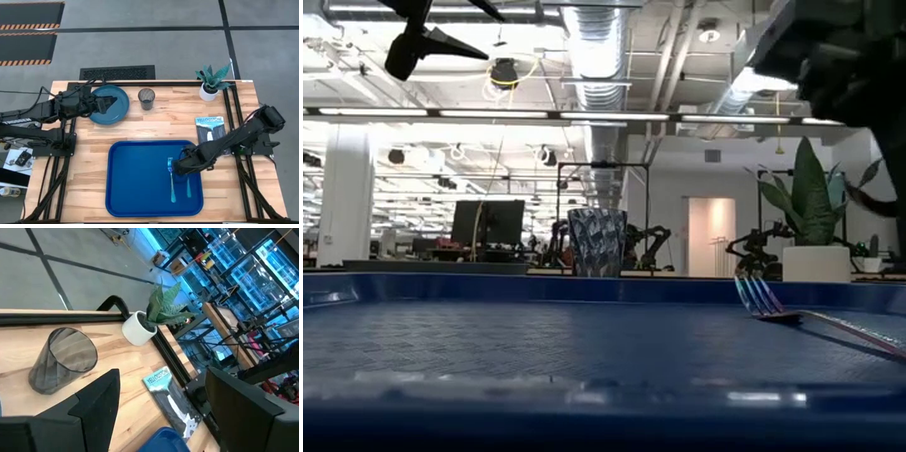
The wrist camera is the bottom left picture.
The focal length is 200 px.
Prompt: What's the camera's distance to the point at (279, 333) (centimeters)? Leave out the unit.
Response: 298.7

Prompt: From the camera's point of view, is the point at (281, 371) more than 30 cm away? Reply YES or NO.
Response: YES

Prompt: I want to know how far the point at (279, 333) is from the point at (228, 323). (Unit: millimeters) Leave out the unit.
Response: 1476

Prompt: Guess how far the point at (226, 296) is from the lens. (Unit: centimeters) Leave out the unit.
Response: 421.2

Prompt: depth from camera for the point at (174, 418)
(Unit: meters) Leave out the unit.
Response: 0.600

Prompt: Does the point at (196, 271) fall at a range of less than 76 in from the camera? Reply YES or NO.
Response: NO

